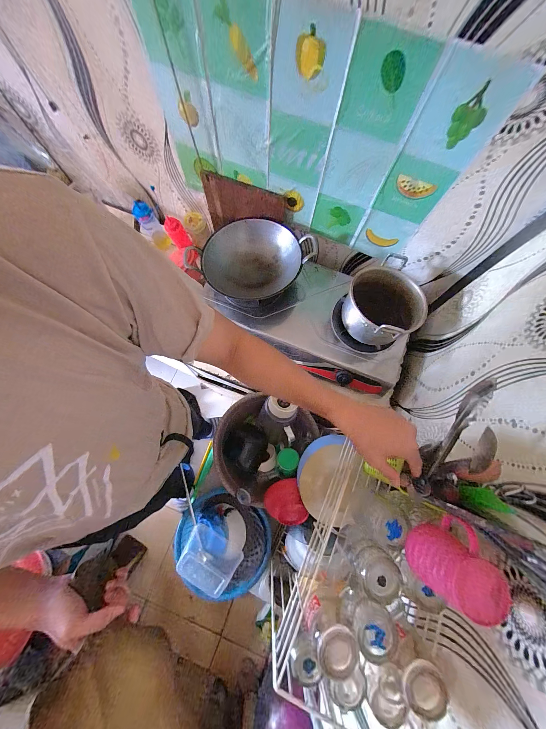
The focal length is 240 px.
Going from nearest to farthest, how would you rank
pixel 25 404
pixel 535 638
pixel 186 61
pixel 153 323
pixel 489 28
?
pixel 25 404 < pixel 153 323 < pixel 535 638 < pixel 489 28 < pixel 186 61

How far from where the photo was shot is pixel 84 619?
0.31 metres

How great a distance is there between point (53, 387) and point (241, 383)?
0.67 metres

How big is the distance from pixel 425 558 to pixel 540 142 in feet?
2.35

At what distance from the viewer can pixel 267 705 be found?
689mm

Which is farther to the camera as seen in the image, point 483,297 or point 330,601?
point 483,297

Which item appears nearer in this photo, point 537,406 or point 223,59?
point 537,406

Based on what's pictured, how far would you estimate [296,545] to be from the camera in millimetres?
626

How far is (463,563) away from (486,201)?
0.69m

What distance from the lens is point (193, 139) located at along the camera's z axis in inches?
25.20

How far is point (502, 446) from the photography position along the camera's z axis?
41.0cm

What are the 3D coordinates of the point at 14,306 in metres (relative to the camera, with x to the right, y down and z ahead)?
(-0.167, -0.037, 0.152)

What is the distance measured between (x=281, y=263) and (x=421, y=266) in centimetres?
44.2

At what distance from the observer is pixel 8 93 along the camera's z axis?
2.263 ft

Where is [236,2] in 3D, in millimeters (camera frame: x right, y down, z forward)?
(-60, -600, 392)

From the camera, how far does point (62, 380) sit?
7.28 inches

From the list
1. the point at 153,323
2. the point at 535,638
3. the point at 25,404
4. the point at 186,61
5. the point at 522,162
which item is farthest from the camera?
the point at 186,61

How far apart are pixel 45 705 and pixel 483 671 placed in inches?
21.12

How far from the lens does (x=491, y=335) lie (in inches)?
20.91

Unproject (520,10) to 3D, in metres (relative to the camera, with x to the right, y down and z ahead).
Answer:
(0.331, -0.473, 0.316)

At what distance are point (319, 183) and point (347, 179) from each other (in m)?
0.07

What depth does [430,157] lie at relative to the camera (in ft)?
1.61

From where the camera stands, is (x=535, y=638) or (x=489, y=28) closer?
(x=535, y=638)
